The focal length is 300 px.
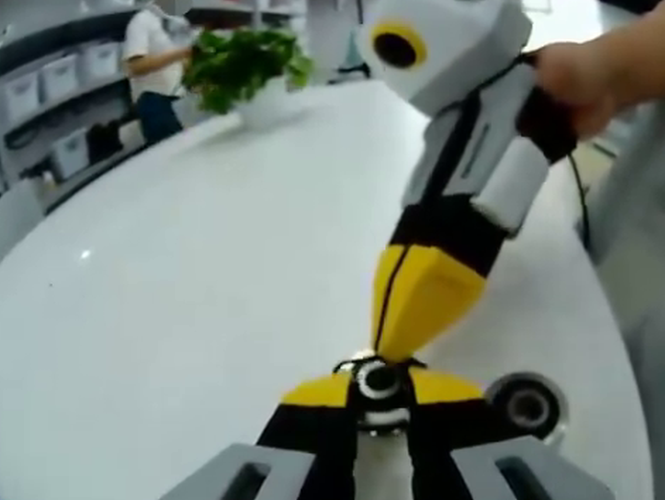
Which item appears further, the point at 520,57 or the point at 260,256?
the point at 260,256

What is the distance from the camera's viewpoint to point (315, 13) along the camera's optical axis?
3818 millimetres

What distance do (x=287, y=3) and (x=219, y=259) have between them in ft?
14.360

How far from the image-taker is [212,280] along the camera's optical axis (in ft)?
0.771

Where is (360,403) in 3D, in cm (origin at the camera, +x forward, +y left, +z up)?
(11.5, -1.0, -6.5)

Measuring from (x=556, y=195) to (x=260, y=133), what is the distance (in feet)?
2.076

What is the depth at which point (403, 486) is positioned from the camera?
9.6cm

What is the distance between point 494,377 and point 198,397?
164 mm

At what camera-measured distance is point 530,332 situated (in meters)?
0.142

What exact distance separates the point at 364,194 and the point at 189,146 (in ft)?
2.173

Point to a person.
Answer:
(158,45)

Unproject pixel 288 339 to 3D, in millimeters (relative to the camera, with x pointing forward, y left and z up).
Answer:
(176, 27, -54)

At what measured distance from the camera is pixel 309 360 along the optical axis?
161mm

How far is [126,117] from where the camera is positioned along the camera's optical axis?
200.3 cm

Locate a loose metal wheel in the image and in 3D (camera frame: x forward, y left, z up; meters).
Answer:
[528,404], at (0.094, -0.080, -0.068)

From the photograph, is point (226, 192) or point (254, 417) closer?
point (254, 417)

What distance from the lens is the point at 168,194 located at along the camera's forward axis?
44.2 centimetres

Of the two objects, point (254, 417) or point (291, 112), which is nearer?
point (254, 417)

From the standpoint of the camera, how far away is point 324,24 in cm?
388.1
